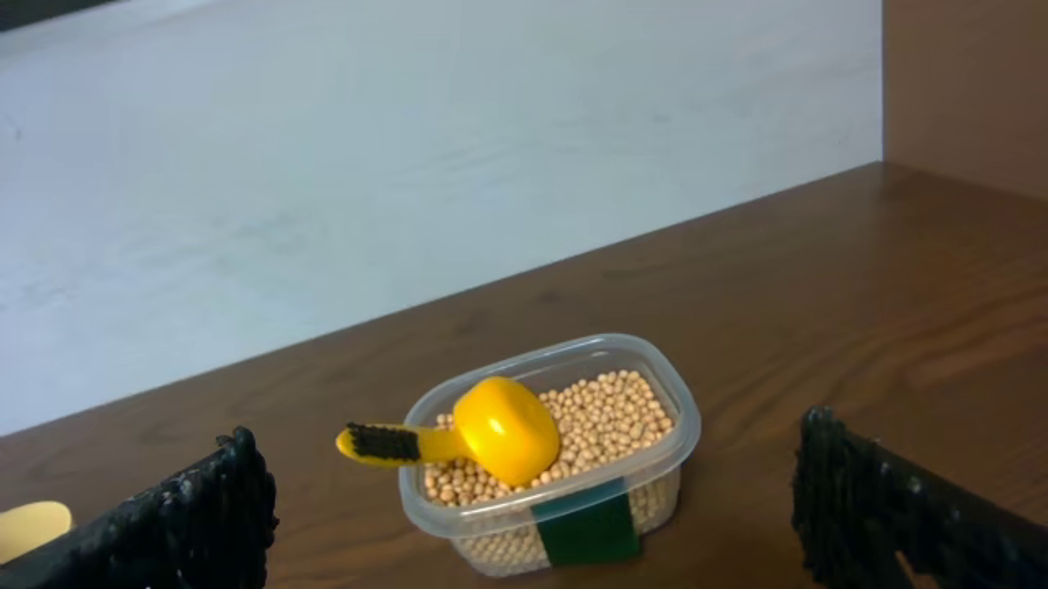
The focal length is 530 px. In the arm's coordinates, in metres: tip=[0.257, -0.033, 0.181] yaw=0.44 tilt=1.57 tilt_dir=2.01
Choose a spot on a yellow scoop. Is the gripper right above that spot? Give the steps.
Yellow scoop: pixel (503, 434)
Spot straight below the gripper: below the picture
Gap right in the picture ≈ -0.037 m
Gap up in the picture ≈ 0.154 m
Picture right, in the arm's axes = (cos(yaw), sin(yaw)) = (cos(0.44), sin(0.44)) = (0.905, 0.426)
Picture up, in the arm's axes = (-sin(yaw), cos(yaw)) = (-0.426, 0.905)
Move = gap right × picture right + gap up × picture up = -0.037 × (0.905, 0.426) + 0.154 × (-0.426, 0.905) = (-0.099, 0.124) m
Goal = tip + move = (0.257, -0.033) + (-0.099, 0.124) = (0.158, 0.091) m
Length of the move = √((-0.099)² + 0.124²) = 0.159 m
Lined up (within 0.02 m)? 0.159 ≥ 0.02, so no
